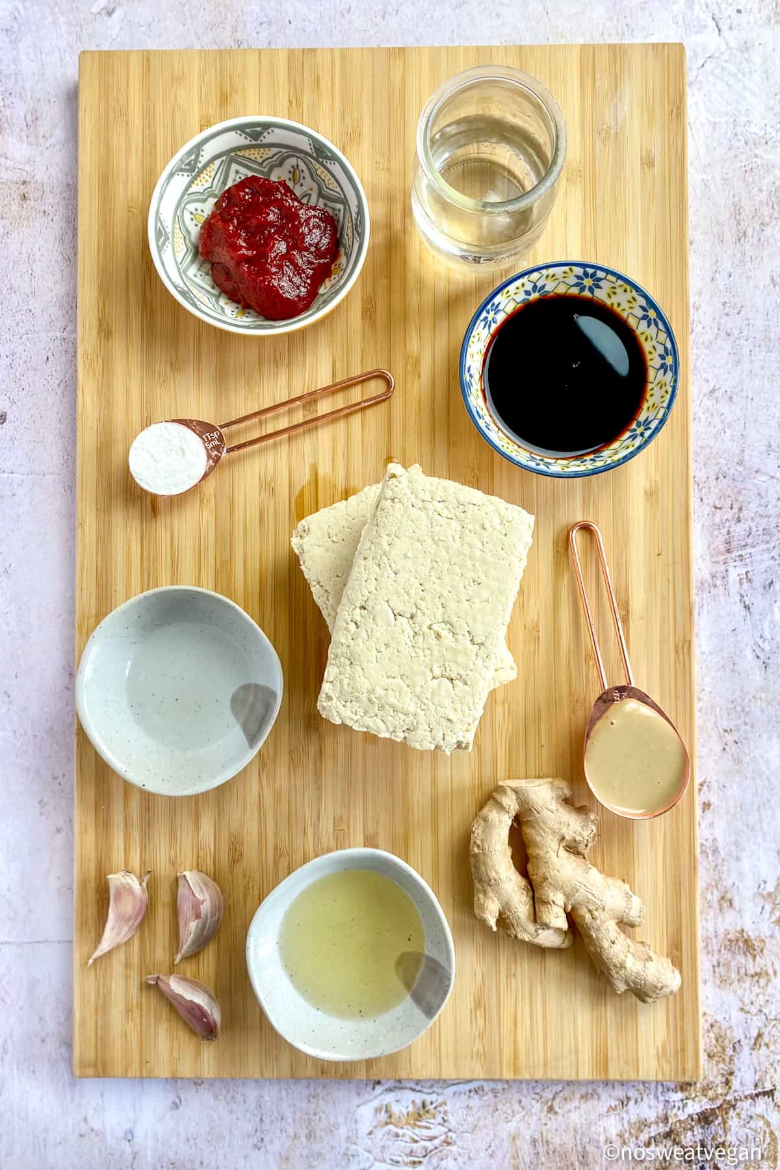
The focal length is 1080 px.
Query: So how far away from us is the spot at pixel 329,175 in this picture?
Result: 50.4 centimetres.
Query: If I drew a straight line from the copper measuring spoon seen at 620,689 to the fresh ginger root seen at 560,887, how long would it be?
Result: 9.6 centimetres.
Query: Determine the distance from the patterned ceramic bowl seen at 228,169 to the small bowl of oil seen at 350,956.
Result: 37.2 centimetres.
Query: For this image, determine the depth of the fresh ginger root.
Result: 50.0 centimetres.
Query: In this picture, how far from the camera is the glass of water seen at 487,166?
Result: 50.8 centimetres.
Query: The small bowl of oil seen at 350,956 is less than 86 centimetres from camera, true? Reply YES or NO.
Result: YES.
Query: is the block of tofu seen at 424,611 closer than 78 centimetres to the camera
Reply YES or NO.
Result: YES.
